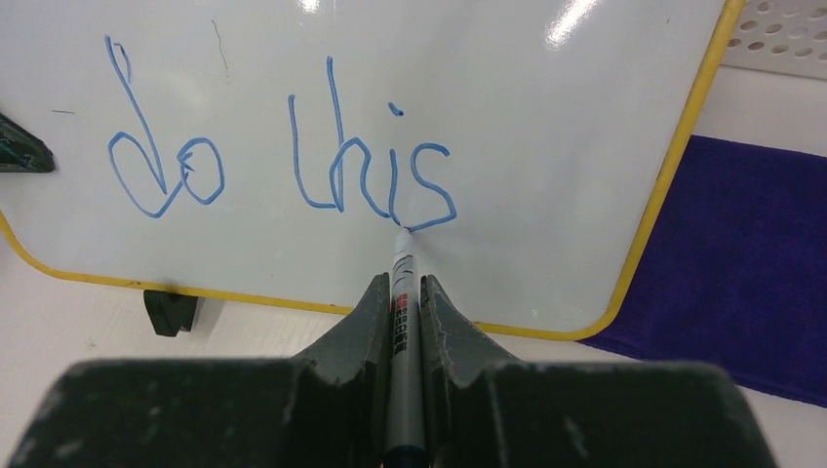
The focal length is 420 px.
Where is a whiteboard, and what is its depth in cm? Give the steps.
Pixel: (262, 129)
Opposite edges: (58, 169), (673, 169)
Apparent span = 673 - 58 = 615 px
Real span ≈ 30.6 cm
Depth = focal length * real span / apparent span = 420 * 30.6 / 615 = 20.9 cm
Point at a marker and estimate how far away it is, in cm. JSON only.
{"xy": [406, 319], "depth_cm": 11.5}
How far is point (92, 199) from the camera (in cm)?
23.1
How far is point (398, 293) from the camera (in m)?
0.13
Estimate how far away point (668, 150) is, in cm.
17.9
